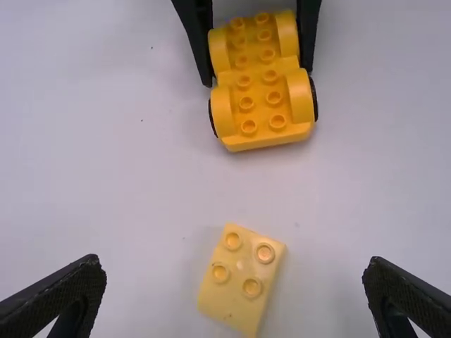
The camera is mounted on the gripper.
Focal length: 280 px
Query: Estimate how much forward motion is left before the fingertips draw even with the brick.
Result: approximately 0.023 meters
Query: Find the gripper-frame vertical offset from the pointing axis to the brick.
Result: 0.030 meters down
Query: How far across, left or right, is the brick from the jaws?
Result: 0.004 meters right
